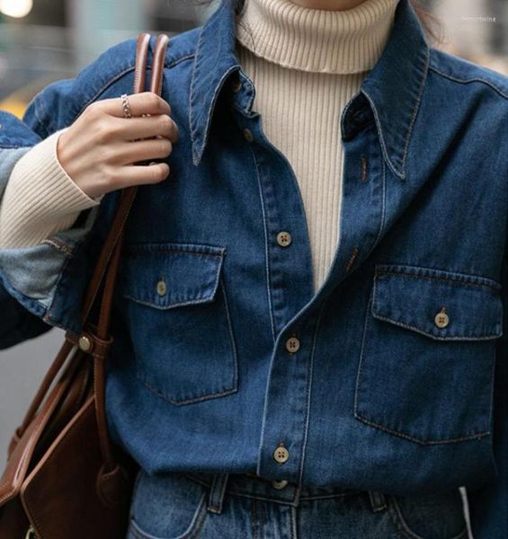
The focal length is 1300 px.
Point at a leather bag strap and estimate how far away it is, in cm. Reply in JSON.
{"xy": [106, 248], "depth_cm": 118.5}
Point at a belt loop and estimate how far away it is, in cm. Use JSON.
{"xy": [217, 492], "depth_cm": 117.7}
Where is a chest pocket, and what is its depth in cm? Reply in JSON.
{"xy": [428, 354], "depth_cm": 115.8}
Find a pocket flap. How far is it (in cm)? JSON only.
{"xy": [435, 298], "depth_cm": 115.4}
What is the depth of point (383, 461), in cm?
114.5
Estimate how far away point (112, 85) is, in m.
1.205
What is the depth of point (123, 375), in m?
1.253
